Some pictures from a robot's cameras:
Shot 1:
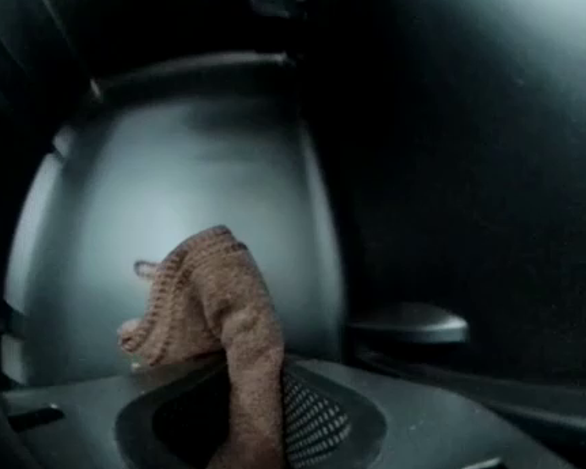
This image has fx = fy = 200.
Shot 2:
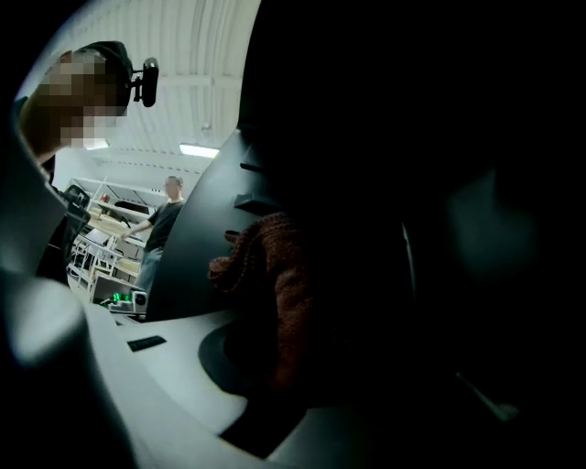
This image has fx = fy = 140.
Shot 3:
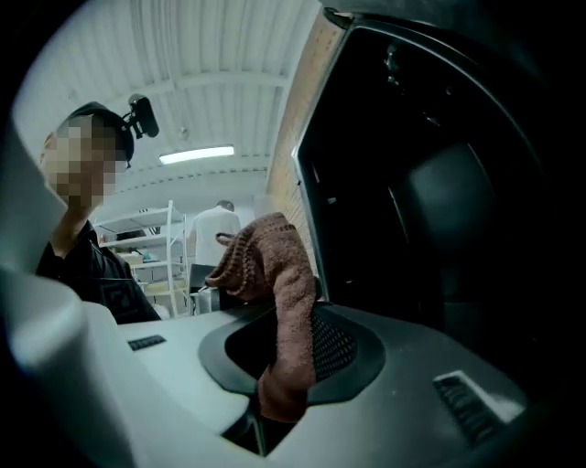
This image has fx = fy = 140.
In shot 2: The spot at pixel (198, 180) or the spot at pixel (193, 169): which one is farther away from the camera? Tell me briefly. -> The spot at pixel (193, 169) is the more distant one.
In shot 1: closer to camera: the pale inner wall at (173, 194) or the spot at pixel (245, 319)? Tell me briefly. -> That's the spot at pixel (245, 319).
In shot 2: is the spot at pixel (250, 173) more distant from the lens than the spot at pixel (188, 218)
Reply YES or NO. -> YES
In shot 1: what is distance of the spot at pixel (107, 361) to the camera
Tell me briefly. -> 91 millimetres or so.
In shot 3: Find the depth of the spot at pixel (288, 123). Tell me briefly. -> About 1263 millimetres from the camera.
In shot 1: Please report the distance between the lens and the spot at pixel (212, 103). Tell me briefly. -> It's about 178 millimetres away.
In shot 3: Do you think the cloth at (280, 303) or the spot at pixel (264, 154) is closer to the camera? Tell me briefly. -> That would be the cloth at (280, 303).
